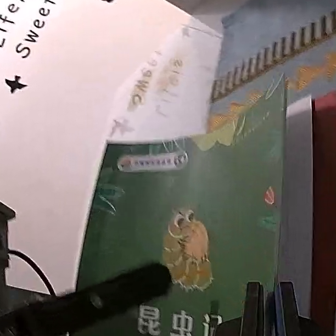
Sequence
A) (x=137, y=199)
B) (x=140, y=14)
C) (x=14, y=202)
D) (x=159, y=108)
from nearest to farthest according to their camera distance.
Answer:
(x=137, y=199), (x=159, y=108), (x=14, y=202), (x=140, y=14)

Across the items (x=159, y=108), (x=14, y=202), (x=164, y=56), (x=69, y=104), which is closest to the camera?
(x=159, y=108)

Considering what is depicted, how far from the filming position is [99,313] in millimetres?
146

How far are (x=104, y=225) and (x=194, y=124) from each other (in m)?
0.173

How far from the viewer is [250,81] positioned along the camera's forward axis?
0.297 metres

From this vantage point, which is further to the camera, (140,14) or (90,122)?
(140,14)

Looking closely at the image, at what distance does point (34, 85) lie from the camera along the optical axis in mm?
1520

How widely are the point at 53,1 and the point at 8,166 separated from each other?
0.933m

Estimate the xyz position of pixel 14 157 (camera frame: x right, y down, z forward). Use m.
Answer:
(-0.698, -0.063, 1.405)

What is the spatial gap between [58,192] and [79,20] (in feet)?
3.070

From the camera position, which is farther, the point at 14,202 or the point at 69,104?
the point at 69,104

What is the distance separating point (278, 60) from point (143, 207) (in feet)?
0.553

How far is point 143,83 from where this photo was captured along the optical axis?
60.1 centimetres

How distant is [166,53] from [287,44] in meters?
0.310

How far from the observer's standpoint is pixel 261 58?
29.5 cm

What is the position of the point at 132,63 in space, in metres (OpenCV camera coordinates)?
(-0.217, -0.574, 1.815)

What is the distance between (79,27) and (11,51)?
1.315 feet

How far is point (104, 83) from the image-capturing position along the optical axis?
1708 mm

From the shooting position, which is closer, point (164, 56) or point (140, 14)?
point (164, 56)

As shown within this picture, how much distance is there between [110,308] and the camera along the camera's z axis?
15.0 centimetres

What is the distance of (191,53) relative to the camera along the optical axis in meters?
0.450

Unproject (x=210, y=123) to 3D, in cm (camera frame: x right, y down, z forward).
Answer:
(4.0, -4.4, 33.0)

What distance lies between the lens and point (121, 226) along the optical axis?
0.735ft
